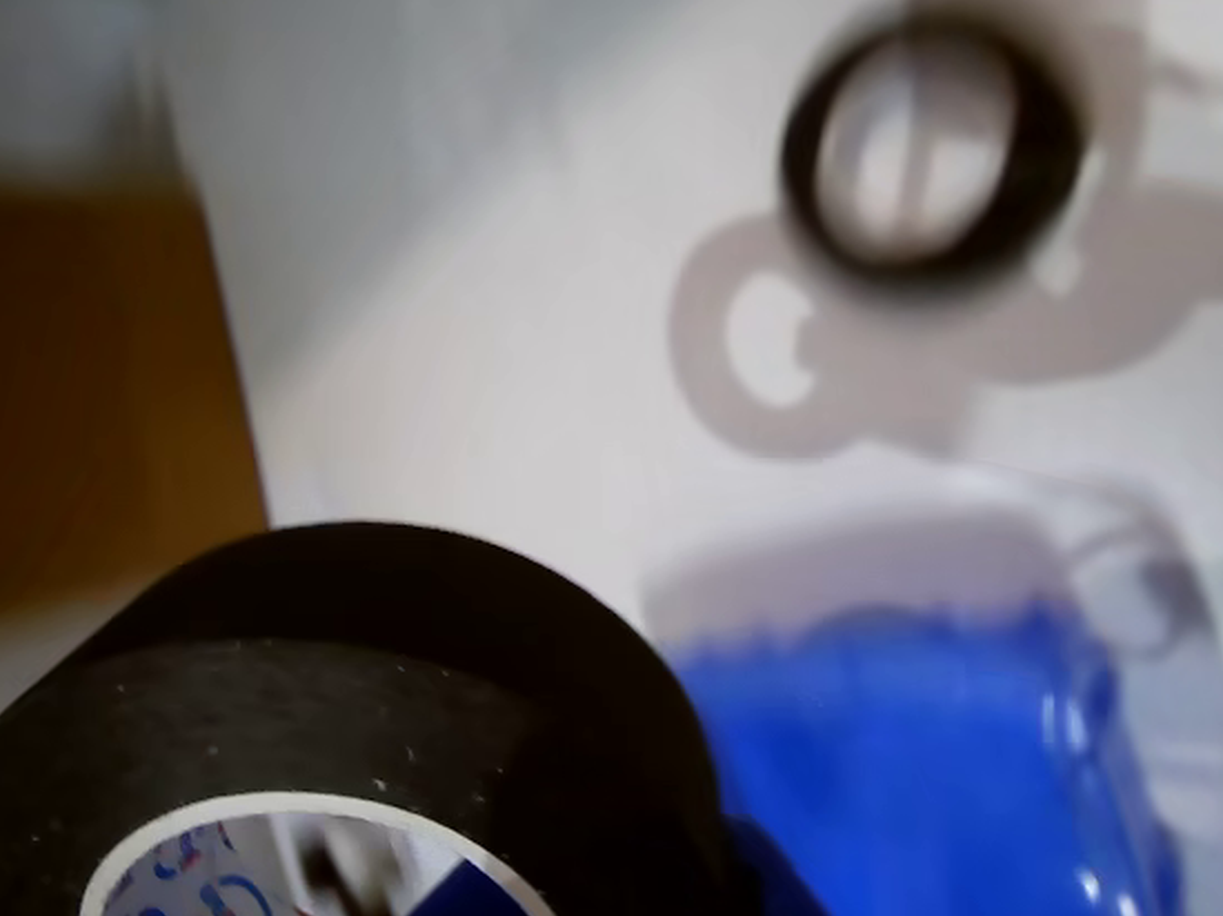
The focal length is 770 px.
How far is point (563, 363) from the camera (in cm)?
32.4
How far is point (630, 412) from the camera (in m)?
0.31
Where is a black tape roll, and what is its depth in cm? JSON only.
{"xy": [1043, 150], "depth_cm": 19.4}
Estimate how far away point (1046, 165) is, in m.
0.20
